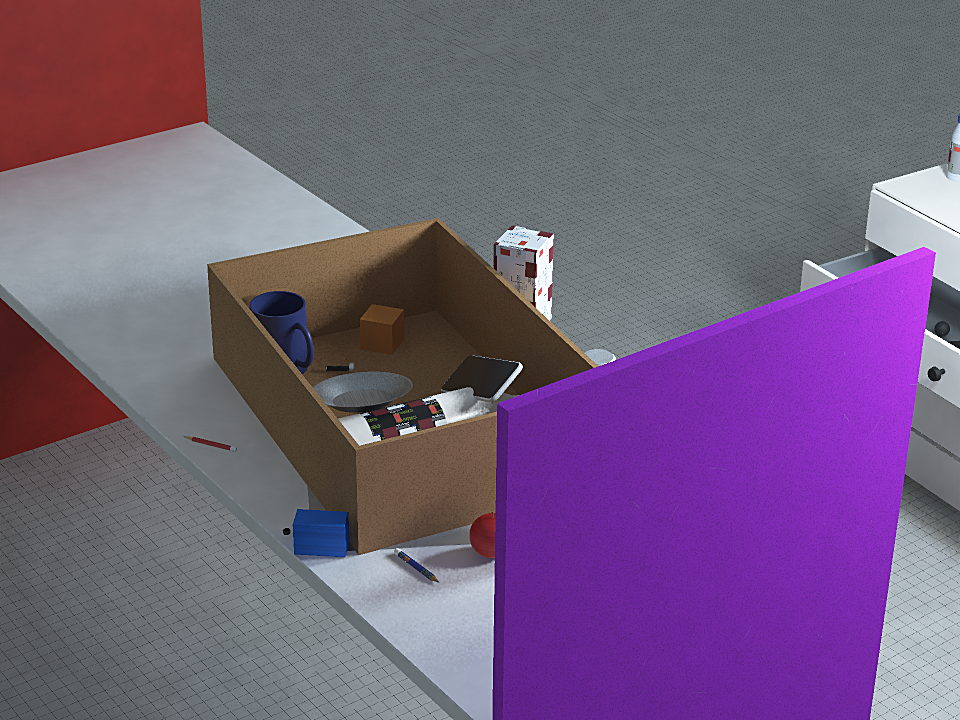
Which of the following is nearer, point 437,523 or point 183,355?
point 437,523

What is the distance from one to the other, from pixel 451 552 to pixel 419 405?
26.0 cm

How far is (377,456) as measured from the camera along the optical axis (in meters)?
2.565

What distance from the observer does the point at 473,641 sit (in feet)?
8.095

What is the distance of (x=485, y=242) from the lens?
4.897 metres

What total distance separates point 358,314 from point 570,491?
1.085 meters

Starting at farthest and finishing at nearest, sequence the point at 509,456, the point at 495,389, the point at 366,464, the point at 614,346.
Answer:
the point at 614,346, the point at 495,389, the point at 366,464, the point at 509,456

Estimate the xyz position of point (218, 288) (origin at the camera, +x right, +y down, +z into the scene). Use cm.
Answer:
(-40.5, -11.1, 298.2)

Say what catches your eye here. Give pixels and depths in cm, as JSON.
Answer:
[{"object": "block", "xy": [321, 533], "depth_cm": 260.5}, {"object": "plate", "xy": [363, 390], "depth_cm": 286.5}]

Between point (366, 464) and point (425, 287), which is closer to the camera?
point (366, 464)

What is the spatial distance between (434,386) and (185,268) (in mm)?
602

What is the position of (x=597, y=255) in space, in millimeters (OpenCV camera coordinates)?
(296, -263, 4839)

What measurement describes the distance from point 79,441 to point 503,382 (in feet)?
5.067

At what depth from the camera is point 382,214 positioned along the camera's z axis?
5.035 m

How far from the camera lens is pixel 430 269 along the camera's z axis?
319.4cm

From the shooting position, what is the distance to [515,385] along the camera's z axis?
9.856 ft

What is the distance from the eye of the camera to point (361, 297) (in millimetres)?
3158

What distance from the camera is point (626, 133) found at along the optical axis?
5.518 metres
